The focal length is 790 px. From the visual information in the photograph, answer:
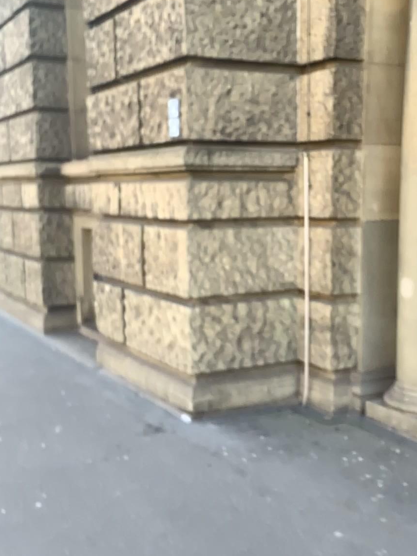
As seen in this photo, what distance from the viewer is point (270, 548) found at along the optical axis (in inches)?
130

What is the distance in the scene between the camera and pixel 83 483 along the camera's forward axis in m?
4.03

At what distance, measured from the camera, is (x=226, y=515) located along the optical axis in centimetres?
364

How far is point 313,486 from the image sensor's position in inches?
156

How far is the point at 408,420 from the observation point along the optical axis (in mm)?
4634

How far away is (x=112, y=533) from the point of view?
346 centimetres

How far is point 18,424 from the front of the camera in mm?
4945
